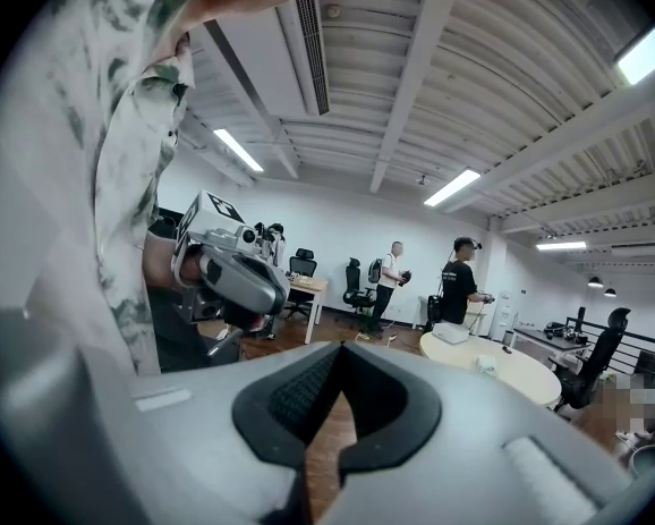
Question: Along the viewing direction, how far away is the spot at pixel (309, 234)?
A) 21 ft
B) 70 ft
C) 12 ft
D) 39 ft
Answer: C)

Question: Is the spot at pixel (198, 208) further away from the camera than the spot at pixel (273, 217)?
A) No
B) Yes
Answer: A)

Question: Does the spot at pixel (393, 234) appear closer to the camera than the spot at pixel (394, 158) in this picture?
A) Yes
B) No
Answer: B)

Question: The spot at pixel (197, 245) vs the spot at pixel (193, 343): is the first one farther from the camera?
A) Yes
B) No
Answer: B)

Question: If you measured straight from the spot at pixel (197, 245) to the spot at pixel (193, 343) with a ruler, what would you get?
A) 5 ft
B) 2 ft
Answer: B)

